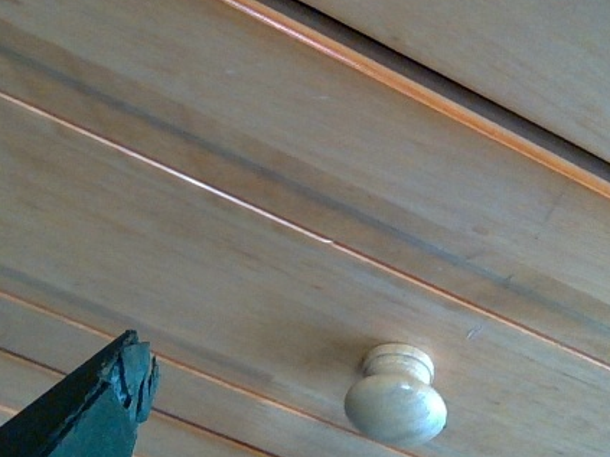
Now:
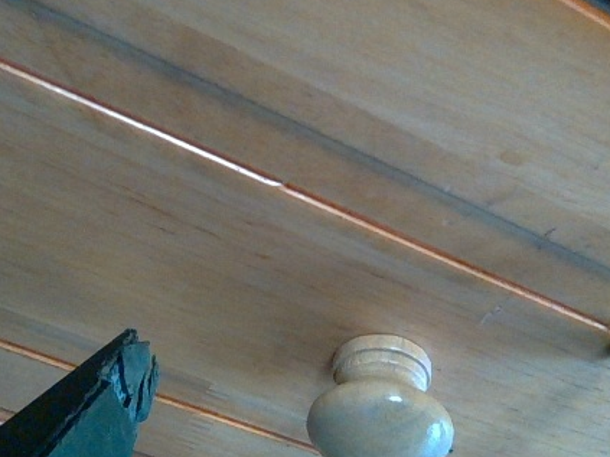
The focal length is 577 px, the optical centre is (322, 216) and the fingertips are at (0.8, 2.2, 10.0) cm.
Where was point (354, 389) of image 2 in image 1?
[376, 380]
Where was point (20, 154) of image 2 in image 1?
[162, 218]
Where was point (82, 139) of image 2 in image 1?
[204, 210]
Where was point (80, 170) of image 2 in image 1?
[199, 229]
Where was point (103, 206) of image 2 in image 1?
[211, 252]
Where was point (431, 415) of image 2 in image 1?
[430, 399]
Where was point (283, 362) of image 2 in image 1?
[327, 362]
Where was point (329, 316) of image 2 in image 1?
[361, 329]
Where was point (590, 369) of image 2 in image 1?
[548, 373]
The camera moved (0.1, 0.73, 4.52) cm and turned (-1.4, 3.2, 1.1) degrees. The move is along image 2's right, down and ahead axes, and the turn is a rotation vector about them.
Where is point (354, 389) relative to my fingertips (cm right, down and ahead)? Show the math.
Match in image 1: (376, 380)
Lens distortion: small
Without the rotation = (376, 380) rotated by (1.4, -3.2, -1.1) degrees = (346, 364)
Shift in y = 364 - 389 = -25 px
Pixels from centre = 364 - 216 = 148 px
Depth = (focal length × move down - pixels from centre × move ahead) / shift = (577 × 0.73 - 148 × 4.52) / (-25) = (421.21 - 668.96) / (-25) = -247.75 / (-25) = 9.9 cm
Right of the camera = (x - centre x) × depth / focal length = (354 - 322) × 9.9 / 577 = 0.5 cm
Down from the camera = (y - centre y) × depth / focal length = (389 - 216) × 9.9 / 577 = 3.0 cm
Offset = (right, down, depth) - fingertips = (0.5, 3.0, 9.9) - (0.8, 2.2, 10.0) = (-0.3, 0.8, -0.1) cm
Between the fingers? yes
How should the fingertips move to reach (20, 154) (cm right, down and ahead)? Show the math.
Match in image 1: (162, 218)
Lens distortion: small
Without the rotation = (162, 218) rotated by (1.4, -3.2, -1.1) degrees = (127, 207)
Shift in x = 127 - 20 = 107 px
Pixels from centre = 127 - 322 = -195 px
Depth = (focal length × move right - pixels from centre × move ahead) / shift = (577 × 0.1 - (-195) × 4.52) / 107 = (57.7 - (-881.4)) / 107 = 939.1 / 107 = 8.8 cm
Right of the camera = (x - centre x) × depth / focal length = (20 - 322) × 8.8 / 577 = -4.6 cm
Down from the camera = (y - centre y) × depth / focal length = (154 - 216) × 8.8 / 577 = -0.9 cm
Offset = (right, down, depth) - fingertips = (-4.6, -0.9, 8.8) - (0.8, 2.2, 10.0) = (-5.4, -3.1, -1.2) cm
Between the fingers? no
